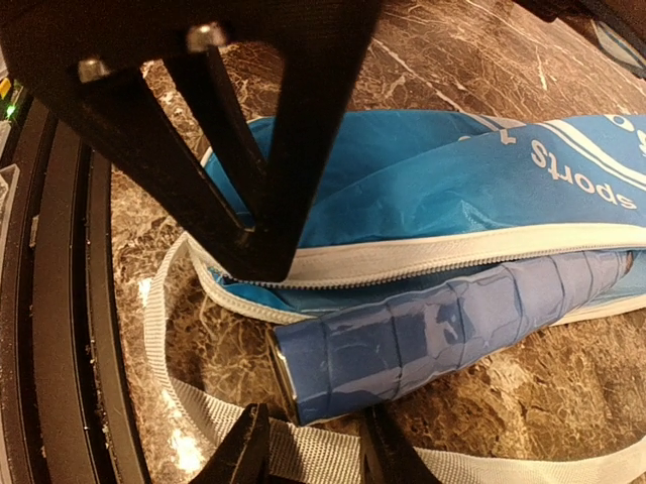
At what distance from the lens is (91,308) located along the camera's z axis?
11.1cm

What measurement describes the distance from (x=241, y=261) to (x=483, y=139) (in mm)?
127

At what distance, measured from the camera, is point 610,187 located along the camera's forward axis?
0.14 metres

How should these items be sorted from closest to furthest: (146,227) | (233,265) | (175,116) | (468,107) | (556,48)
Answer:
(233,265) < (146,227) < (175,116) < (468,107) < (556,48)

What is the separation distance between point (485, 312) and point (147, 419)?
11.2 centimetres

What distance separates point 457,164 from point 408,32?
18.1cm

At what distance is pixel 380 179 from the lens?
0.12 meters

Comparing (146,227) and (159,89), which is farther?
(159,89)

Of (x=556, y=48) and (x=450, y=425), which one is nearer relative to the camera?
(x=450, y=425)

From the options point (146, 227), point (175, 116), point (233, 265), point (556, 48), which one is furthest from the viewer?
point (556, 48)

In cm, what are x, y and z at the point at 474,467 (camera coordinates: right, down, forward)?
(5.5, 7.7, 9.2)

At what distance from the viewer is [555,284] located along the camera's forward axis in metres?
0.10

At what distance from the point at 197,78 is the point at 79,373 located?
106 millimetres

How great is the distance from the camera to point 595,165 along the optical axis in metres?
0.15

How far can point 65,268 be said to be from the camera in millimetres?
116

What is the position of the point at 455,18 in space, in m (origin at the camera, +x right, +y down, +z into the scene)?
(0.146, -0.231, 0.284)

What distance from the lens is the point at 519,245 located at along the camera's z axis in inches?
4.27

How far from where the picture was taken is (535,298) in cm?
9.9

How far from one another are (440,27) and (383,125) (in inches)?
8.05

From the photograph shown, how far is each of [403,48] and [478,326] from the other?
217 millimetres

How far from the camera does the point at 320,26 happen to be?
3.7 cm

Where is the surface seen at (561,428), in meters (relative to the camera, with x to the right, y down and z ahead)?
(0.098, 0.073, 0.099)

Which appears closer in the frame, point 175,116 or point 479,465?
point 479,465
